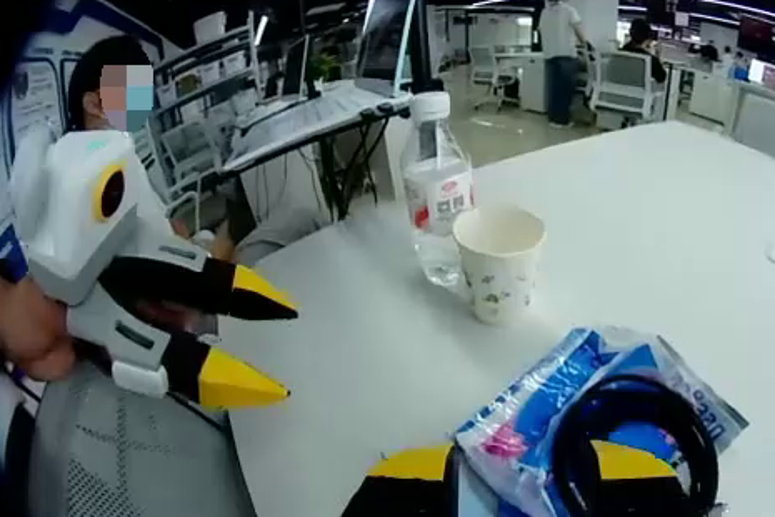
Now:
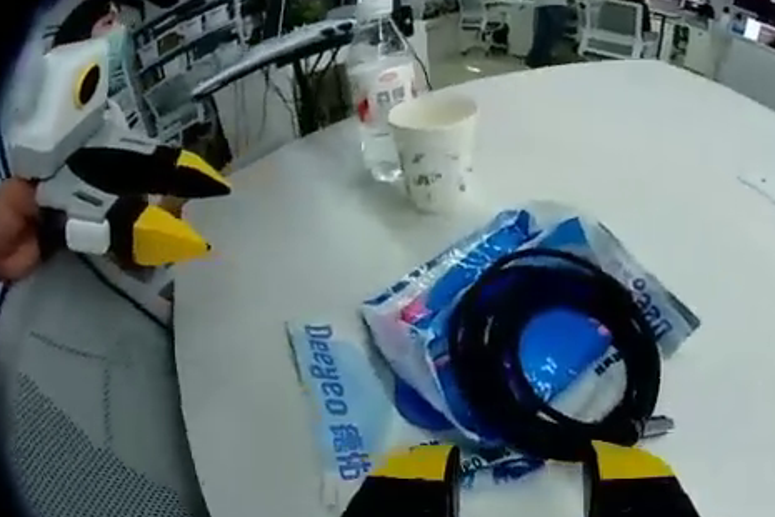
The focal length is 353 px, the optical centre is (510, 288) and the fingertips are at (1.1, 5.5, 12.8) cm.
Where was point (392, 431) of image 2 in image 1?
out of view
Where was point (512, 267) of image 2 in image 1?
[594, 393]
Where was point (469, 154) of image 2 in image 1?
[534, 270]
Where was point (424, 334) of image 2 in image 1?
[534, 470]
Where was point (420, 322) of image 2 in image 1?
[523, 455]
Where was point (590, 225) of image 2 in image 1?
[657, 347]
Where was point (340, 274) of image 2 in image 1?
[415, 395]
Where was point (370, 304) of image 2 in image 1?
[462, 432]
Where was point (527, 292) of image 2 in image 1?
[609, 415]
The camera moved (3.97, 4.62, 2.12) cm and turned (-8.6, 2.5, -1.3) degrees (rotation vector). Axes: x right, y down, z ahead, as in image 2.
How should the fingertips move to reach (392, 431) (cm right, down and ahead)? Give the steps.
Match in image 1: out of view, so can't triangulate
Depth ≈ 15.5 cm
Right of the camera ≈ -5.7 cm
Down from the camera ≈ 6.9 cm
From the fingertips = (right, down, depth) - fingertips = (-5.7, 6.9, 15.5) - (1.1, 5.5, 12.8) = (-6.8, 1.4, 2.7) cm
Would closing now pinch that exact spot? no
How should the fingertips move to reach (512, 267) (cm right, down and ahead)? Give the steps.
Match in image 1: (594, 393)
Lens distortion: too large to triangulate
Depth ≈ 19.8 cm
Right of the camera = (x - centre x) · depth / focal length = (512 - 510) · 19.8 / 353 = 0.1 cm
Down from the camera = (y - centre y) · depth / focal length = (267 - 288) · 19.8 / 353 = -1.2 cm
From the fingertips = (right, down, depth) - fingertips = (0.1, -1.2, 19.8) - (1.1, 5.5, 12.8) = (-1.0, -6.7, 7.0) cm
Would closing now pinch that exact spot? no
